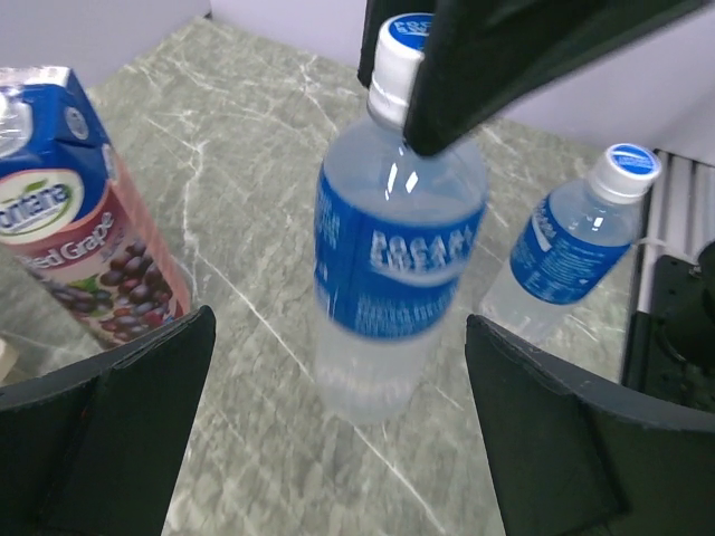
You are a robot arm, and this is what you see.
Input: How far must I push the gripper forward so the fingertips line up with the Pocari Sweat bottle at 398,212?
Output: 19 mm
Input: Relative to my fingertips, how far to the side is the Pocari Sweat bottle at 398,212?
Output: 19 mm to the right
